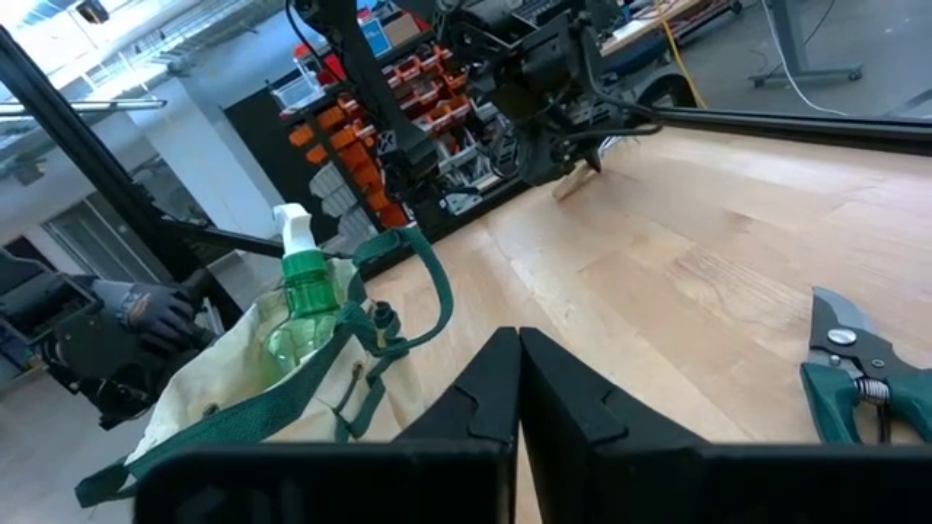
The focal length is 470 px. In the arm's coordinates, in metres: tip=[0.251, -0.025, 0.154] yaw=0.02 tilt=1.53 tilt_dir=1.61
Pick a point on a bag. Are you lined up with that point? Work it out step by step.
Bag: at (347, 399)
Where the gripper would land if lowered straight down: below the picture
Error right in the picture ~ -0.114 m
Error up in the picture ~ 0.103 m
Picture right, in the arm's axes = (cos(yaw), sin(yaw)) = (cos(0.02), sin(0.02)) = (1.000, 0.020)
Picture up, in the arm's axes = (-sin(yaw), cos(yaw)) = (-0.020, 1.000)
Move = error right * picture right + error up * picture up = -0.114 * (1.000, 0.020) + 0.103 * (-0.020, 1.000) = (-0.116, 0.101) m
New position = tip + move = (0.251, -0.025) + (-0.116, 0.101) = (0.135, 0.076) m
Distance to move = sqrt((-0.116)**2 + 0.101**2) = 0.154 m
Lined up (within 0.02 m)? 0.154 >= 0.02, so no
